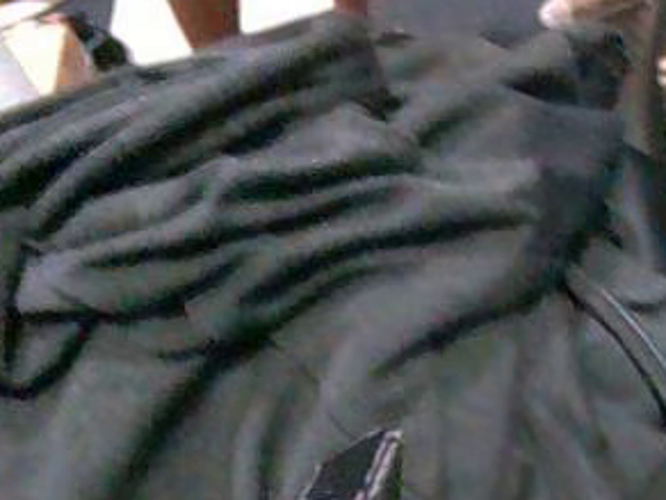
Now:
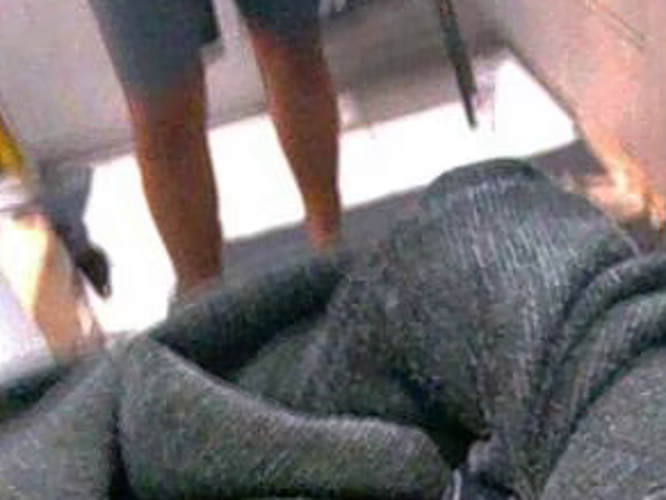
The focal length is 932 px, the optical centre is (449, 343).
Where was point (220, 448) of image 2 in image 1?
moved
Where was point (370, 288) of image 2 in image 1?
moved
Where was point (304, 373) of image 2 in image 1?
moved
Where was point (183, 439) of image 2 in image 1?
moved
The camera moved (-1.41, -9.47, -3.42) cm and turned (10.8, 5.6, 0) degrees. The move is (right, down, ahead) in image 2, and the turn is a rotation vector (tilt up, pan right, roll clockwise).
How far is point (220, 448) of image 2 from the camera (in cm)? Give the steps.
Same point in image 1: it moved, so can't triangulate
Depth ≈ 10.5 cm
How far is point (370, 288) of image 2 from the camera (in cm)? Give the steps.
Same point in image 1: it moved, so can't triangulate
Depth ≈ 10.6 cm
